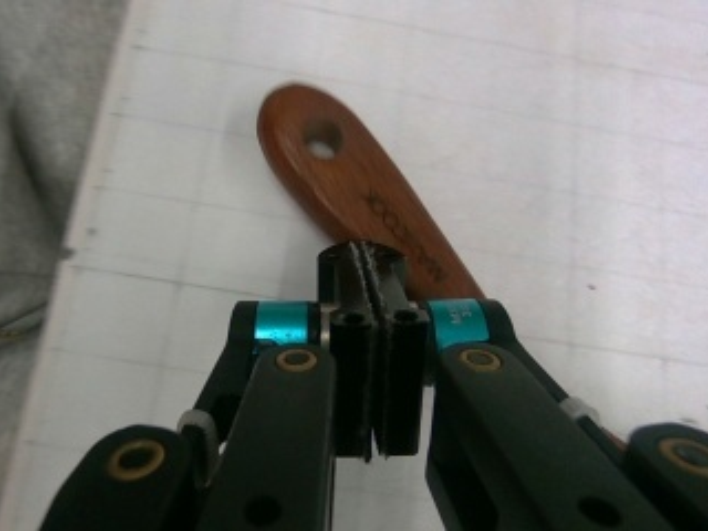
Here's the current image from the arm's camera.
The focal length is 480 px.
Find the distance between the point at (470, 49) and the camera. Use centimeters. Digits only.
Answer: 13.2
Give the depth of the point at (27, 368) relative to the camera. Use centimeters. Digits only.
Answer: 18.8
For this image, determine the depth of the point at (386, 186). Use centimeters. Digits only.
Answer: 10.1
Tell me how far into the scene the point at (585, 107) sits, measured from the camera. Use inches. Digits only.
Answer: 5.3
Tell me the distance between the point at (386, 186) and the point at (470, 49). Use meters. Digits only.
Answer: 0.057
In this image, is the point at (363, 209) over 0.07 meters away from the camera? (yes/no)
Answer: Yes
